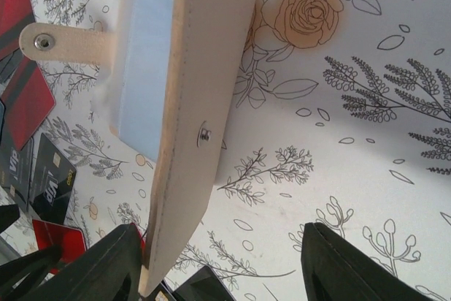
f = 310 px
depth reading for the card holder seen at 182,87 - 8.8 centimeters
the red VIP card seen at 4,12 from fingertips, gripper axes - 19.0 centimeters left / 4.8 centimeters up / 20.3 centimeters forward
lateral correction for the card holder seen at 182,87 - Left
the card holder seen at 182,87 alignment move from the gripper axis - 1.3 centimeters left / 4.4 centimeters up
